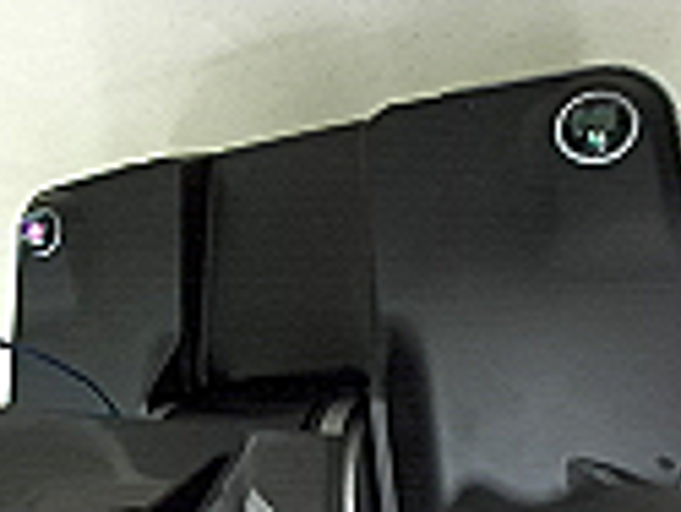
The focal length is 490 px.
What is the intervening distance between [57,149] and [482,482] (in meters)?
0.88

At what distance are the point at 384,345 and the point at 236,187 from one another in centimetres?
23.8

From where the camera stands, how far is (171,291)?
0.46 m

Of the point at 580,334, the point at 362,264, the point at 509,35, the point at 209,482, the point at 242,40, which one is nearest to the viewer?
the point at 209,482

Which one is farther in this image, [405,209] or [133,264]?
[133,264]

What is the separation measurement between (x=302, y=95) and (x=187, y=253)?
36.2 centimetres

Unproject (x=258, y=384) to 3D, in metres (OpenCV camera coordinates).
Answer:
(-0.072, 0.113, 0.434)

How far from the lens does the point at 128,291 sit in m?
0.48

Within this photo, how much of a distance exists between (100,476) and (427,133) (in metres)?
0.32

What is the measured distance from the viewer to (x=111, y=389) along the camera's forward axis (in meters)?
0.47

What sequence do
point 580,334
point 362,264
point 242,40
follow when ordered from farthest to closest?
point 242,40 → point 362,264 → point 580,334

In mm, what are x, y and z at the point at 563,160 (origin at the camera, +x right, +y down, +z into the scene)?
(163, -70, 360)

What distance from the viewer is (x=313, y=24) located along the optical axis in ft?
2.41

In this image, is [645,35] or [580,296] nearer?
[580,296]

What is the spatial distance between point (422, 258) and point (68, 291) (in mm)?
371

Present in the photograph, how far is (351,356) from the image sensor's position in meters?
0.41

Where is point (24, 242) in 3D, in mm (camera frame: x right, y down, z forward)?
(-344, -15, 531)

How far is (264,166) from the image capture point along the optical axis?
1.655 feet

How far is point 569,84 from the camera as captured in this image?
1.185 ft

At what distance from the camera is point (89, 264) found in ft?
1.66

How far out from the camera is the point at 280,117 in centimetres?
74.3

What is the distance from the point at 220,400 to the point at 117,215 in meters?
0.23

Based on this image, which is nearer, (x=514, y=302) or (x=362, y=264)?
(x=514, y=302)
